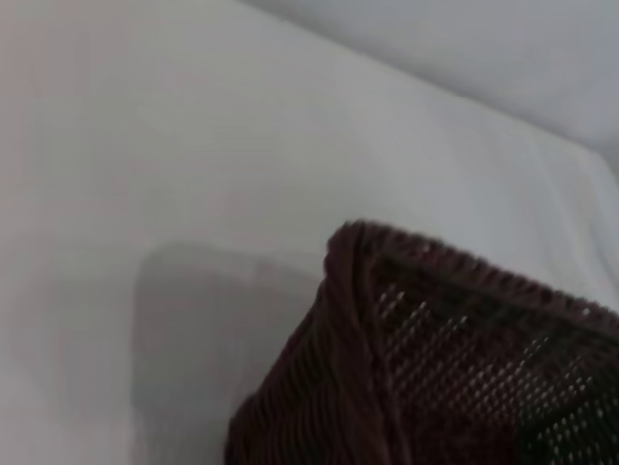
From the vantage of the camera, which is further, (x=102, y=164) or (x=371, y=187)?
(x=371, y=187)

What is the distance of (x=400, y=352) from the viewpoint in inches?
12.79

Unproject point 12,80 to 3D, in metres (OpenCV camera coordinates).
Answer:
(-0.124, -0.063, 0.304)

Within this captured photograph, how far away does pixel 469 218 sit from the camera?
1.823ft

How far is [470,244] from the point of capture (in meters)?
0.539

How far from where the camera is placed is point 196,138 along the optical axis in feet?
1.220

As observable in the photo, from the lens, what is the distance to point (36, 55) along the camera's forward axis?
319mm

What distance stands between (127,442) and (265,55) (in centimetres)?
26.4

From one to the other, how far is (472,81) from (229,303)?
1.333ft

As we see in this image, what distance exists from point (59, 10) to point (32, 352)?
0.169 metres

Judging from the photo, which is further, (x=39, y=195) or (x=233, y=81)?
(x=233, y=81)

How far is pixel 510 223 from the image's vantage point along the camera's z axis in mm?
604

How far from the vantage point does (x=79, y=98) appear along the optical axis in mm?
326

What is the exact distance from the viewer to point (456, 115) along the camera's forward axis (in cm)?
62.1

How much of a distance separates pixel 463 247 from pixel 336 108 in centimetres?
13.7

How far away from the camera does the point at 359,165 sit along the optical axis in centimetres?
47.7

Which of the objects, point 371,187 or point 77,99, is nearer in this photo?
point 77,99

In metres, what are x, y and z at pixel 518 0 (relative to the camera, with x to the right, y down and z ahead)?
(0.157, -0.175, 0.570)

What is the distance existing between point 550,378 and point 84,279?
0.744ft

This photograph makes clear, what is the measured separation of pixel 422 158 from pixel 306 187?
0.492 ft

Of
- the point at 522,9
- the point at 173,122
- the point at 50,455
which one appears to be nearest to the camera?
the point at 50,455

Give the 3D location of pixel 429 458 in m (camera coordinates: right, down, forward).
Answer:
(0.056, 0.105, 0.348)

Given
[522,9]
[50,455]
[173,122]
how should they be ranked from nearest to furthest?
[50,455]
[173,122]
[522,9]
